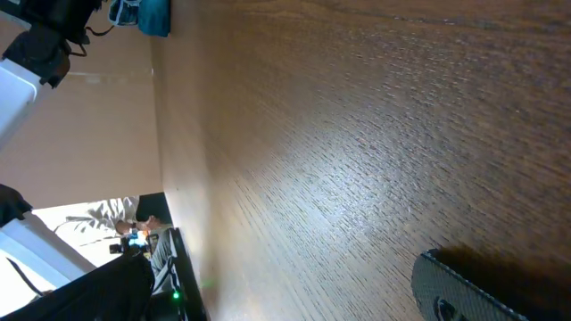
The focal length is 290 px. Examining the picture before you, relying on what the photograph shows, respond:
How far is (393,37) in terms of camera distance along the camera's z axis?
101mm

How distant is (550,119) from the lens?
0.066 metres

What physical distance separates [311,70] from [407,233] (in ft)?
0.288

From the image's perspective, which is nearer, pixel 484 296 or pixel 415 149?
pixel 484 296

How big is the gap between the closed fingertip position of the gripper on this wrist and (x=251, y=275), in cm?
17.8

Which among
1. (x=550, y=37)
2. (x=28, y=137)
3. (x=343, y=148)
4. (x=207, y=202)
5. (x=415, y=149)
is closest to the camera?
(x=550, y=37)

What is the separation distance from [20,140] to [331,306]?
0.976 meters

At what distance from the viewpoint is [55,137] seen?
80.9 centimetres

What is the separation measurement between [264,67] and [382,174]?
117 mm

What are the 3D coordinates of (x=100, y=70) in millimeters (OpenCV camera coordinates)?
(-512, -249, 805)

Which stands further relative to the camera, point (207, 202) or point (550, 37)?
point (207, 202)

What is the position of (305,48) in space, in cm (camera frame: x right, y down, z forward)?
(1.2, -5.7, 14.8)

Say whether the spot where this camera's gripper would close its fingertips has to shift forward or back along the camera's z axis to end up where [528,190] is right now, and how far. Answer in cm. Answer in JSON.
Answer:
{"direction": "back", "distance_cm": 2.4}

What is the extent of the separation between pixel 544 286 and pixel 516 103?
1.76 inches

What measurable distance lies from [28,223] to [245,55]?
0.471 m

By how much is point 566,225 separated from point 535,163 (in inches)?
0.58

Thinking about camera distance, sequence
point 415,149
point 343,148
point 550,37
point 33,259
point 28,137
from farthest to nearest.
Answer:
point 28,137 > point 33,259 > point 343,148 > point 415,149 > point 550,37

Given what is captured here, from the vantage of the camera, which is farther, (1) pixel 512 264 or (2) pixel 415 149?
(2) pixel 415 149

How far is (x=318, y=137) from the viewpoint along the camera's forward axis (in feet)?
0.479

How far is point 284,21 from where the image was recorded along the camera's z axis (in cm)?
16.4

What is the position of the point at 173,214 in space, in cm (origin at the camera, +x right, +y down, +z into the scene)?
(-28.8, 14.5, 76.1)

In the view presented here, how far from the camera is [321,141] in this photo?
144 mm

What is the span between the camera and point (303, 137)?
158 mm

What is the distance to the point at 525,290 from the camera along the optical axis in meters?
0.073

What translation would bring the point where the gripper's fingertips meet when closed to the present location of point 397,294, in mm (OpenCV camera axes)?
(44, 17, 15)

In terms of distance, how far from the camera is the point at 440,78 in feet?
0.287

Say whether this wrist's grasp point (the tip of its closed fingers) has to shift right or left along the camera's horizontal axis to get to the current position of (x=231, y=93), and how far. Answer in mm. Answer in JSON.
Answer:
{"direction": "left", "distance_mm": 45}
